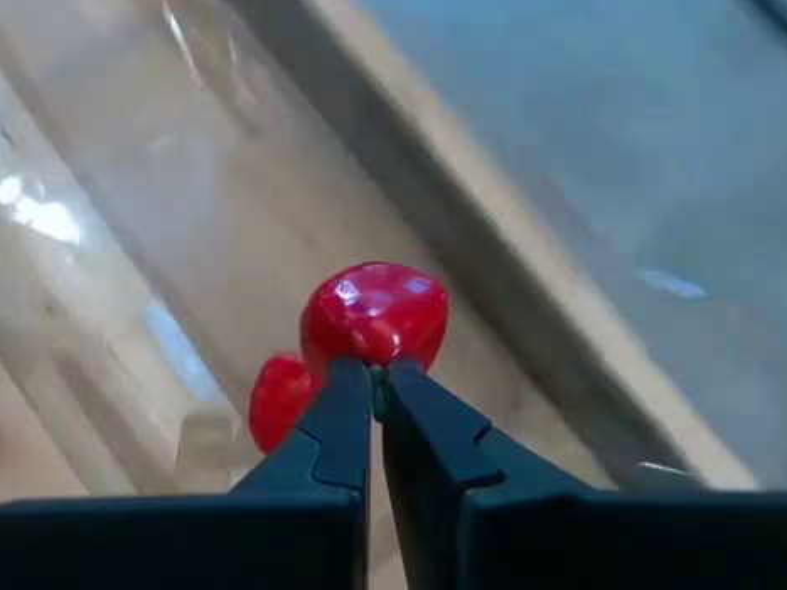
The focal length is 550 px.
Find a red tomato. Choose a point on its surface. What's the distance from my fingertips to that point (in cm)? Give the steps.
Where the fingertips would meet: at (387, 382), depth ≈ 10.9 cm
Red tomato: at (376, 312), depth ≈ 11.1 cm
Ahead = object depth - fingertip depth = 11.1 - 10.9 = 0.2 cm
Right of the fingertips ≈ -0.2 cm
Down from the fingertips ≈ -1.4 cm
Total distance = sqrt(ahead^2 + right^2 + down^2) = sqrt(0.2^2 + (-0.2)^2 + (-1.4)^2) = 1.4 cm
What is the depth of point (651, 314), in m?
0.219
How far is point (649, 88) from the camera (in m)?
0.239
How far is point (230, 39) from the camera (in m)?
0.227
